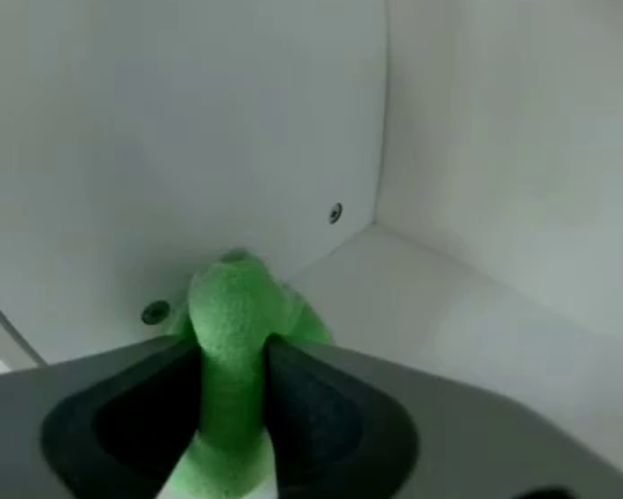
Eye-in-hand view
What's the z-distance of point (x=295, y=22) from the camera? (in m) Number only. 0.097
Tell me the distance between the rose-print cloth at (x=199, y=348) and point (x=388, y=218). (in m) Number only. Not in this picture.
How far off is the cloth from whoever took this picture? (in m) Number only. 0.076
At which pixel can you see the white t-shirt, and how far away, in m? Not in the image.
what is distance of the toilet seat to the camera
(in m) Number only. No toilet seat in this image.
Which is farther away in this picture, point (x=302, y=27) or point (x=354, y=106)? point (x=354, y=106)
